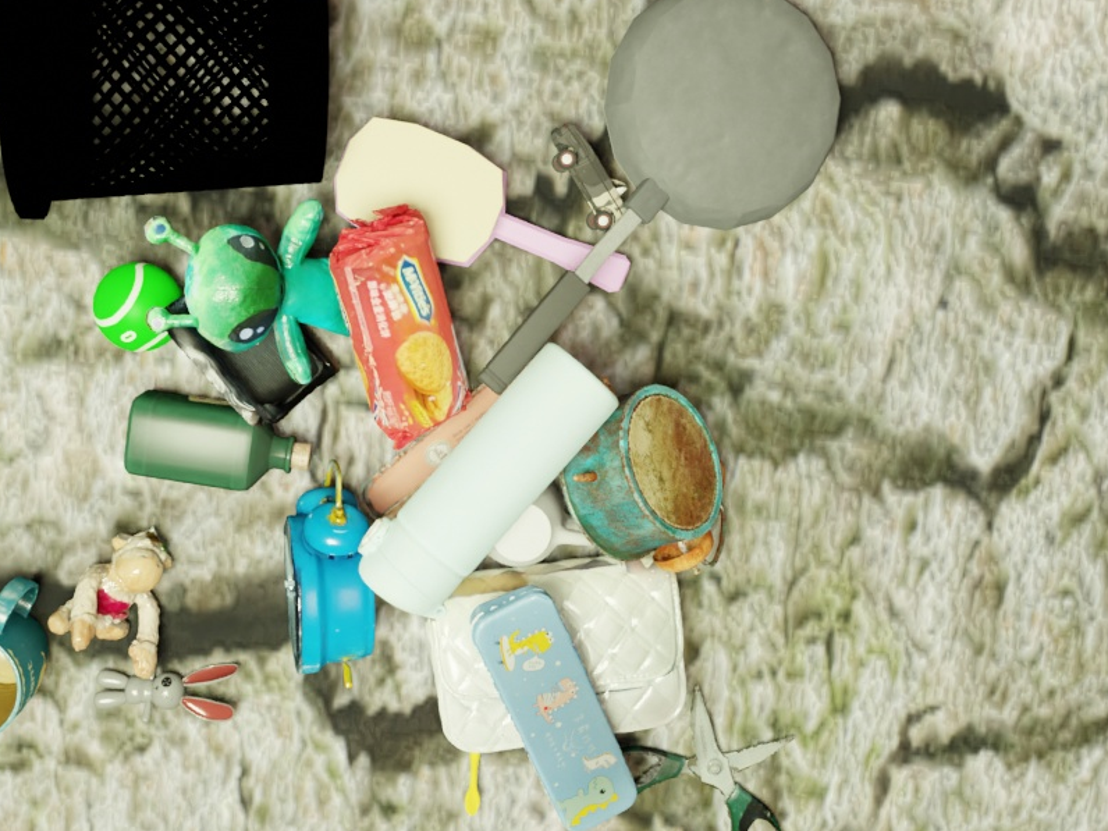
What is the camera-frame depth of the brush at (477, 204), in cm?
93.7
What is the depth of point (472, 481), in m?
0.84
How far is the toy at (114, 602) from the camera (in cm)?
96.8
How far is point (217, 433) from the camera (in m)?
0.92
